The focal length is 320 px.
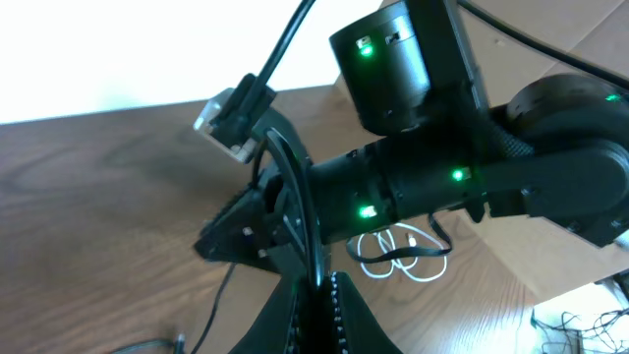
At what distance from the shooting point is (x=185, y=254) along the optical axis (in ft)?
1.456

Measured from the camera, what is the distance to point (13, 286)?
1.095 ft

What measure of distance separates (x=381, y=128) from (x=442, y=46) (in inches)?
2.04

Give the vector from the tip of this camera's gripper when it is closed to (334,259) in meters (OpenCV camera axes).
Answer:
(0.032, 0.111, 0.472)

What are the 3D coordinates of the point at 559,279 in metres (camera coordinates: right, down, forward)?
(0.584, 0.246, 0.761)

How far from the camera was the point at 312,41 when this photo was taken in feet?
2.521

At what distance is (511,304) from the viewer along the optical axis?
2.397ft

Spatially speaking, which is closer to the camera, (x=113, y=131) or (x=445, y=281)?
(x=113, y=131)

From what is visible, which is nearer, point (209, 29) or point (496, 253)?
point (209, 29)

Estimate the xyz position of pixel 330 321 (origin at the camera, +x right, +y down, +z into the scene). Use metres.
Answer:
(0.003, 0.036, 0.079)

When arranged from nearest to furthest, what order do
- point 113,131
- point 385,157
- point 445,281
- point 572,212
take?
1. point 572,212
2. point 385,157
3. point 113,131
4. point 445,281

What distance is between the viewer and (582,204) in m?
0.150

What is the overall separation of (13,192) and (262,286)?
0.337m

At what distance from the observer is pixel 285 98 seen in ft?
2.708

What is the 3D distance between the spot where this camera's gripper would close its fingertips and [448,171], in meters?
0.121

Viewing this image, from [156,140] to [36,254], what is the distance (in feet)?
0.793

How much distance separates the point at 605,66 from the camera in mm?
586

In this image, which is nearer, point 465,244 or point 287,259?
point 287,259

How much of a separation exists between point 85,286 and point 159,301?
82 mm

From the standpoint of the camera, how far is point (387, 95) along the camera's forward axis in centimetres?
17.3

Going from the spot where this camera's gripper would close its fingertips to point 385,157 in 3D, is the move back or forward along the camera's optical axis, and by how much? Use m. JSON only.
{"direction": "forward", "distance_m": 0.102}

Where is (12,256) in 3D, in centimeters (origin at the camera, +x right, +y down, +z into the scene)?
(-33.7, 8.7, 34.9)

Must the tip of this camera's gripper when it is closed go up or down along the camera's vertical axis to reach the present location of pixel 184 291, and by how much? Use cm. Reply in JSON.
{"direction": "down", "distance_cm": 11.4}

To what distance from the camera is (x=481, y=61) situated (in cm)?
72.1

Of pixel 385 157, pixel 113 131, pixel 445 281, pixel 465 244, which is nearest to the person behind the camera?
pixel 385 157

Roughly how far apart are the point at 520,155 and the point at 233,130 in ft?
0.508

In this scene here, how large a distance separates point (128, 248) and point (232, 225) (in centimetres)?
27.2
